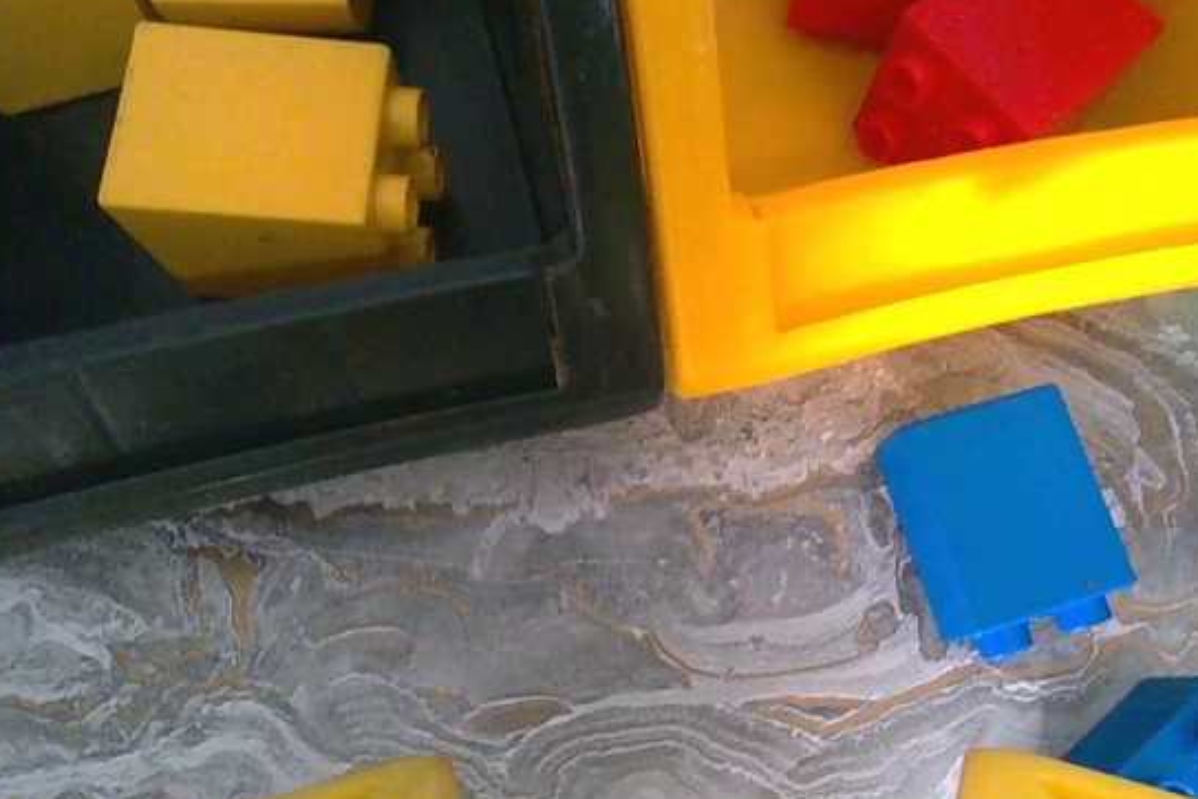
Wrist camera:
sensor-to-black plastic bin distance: 4.4 inches
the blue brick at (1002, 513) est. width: 1.3 inches
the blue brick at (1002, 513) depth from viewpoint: 5.9 inches
